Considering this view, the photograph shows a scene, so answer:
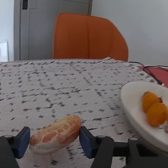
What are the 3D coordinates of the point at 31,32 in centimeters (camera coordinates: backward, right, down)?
(-146.7, -54.5, -56.7)

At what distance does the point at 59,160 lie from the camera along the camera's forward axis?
0.160 meters

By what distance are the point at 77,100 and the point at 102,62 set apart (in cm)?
26.8

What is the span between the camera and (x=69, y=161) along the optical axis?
0.163 meters

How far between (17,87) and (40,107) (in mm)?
81

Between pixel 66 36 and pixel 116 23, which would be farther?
pixel 116 23

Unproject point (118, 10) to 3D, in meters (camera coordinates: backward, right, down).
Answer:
(-1.249, 0.350, -0.691)

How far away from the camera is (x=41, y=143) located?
11.3 cm

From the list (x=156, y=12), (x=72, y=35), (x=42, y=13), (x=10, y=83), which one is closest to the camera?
(x=10, y=83)

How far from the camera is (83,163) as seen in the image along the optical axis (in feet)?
0.535

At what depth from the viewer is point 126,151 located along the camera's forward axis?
9.2 centimetres

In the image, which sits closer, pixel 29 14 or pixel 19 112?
pixel 19 112

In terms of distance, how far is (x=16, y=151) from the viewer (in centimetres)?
8.5

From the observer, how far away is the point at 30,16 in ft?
4.525

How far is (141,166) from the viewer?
0.062 m

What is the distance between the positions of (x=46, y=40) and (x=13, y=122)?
152.4 cm

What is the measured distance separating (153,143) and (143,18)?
1.092 m
